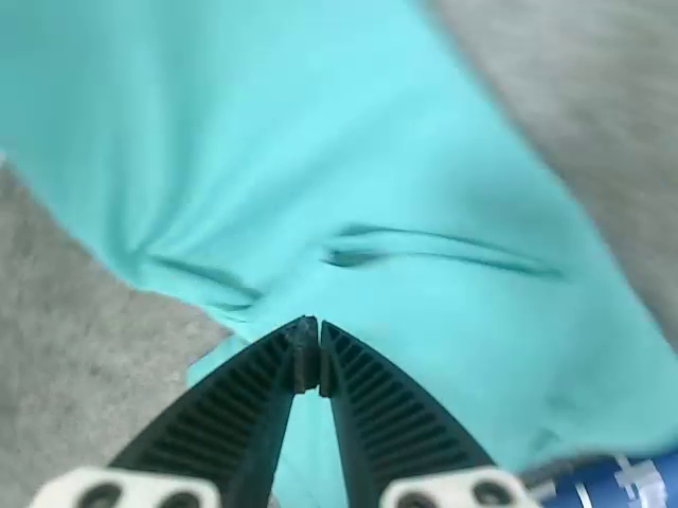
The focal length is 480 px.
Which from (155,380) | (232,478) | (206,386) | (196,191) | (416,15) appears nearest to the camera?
(232,478)

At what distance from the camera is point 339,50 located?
0.573 ft

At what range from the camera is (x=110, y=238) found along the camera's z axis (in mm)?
202

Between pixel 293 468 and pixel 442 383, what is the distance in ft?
0.30

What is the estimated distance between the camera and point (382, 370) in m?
0.11

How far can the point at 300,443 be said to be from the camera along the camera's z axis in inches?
9.61

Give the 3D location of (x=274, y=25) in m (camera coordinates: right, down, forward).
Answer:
(-0.027, -0.082, 0.171)

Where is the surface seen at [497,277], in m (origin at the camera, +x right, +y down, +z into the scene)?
(0.066, 0.010, 0.212)

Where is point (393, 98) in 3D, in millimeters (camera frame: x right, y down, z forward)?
(17, -59, 182)

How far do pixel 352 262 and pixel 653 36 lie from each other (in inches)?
5.60

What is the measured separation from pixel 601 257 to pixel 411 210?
0.09 meters

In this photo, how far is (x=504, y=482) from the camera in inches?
2.95

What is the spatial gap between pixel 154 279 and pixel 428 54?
0.15 m

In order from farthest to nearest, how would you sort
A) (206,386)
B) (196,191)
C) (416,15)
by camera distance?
(196,191) > (416,15) > (206,386)

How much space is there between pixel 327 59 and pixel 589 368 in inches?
7.29

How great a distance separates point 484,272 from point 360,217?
61 mm

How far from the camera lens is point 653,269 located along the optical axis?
21.1 cm

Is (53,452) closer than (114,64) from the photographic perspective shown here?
No

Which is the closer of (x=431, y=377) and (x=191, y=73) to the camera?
(x=191, y=73)

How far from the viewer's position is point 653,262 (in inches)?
8.28

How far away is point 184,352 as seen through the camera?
22.3cm

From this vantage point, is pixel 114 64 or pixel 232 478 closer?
pixel 232 478

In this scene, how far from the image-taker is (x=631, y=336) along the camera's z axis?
0.735 feet
